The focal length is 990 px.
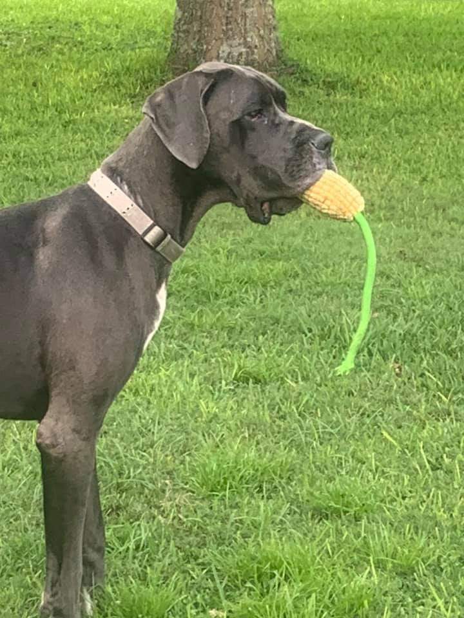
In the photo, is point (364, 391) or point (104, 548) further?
point (364, 391)

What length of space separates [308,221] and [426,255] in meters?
1.15

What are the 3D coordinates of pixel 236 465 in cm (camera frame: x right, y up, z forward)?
(2, -67, 423)

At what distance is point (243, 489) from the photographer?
13.5 ft

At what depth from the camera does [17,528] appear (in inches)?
153

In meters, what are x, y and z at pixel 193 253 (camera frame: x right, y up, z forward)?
(-0.26, 0.38, 6.82)

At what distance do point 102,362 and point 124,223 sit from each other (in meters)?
0.45

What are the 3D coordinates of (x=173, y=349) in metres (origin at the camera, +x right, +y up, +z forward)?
(-0.32, -0.22, 5.36)

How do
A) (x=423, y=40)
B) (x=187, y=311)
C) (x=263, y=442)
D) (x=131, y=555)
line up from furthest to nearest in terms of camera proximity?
(x=423, y=40) > (x=187, y=311) > (x=263, y=442) > (x=131, y=555)

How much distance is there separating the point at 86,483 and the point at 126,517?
3.15 feet

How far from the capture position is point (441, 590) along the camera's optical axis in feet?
11.6

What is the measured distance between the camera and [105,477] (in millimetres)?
4223

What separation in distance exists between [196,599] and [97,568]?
1.21 ft

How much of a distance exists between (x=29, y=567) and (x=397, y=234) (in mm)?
4409

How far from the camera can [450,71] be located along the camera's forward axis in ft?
38.1

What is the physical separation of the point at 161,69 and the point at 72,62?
5.06ft

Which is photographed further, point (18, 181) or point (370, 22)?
point (370, 22)

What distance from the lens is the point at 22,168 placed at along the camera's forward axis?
8.55m

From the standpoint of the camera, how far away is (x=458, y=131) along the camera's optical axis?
9852 mm

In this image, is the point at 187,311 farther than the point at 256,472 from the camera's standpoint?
Yes

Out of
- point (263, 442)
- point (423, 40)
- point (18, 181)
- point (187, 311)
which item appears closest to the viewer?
point (263, 442)

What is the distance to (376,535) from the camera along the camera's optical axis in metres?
3.79

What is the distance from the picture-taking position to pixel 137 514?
4012 millimetres
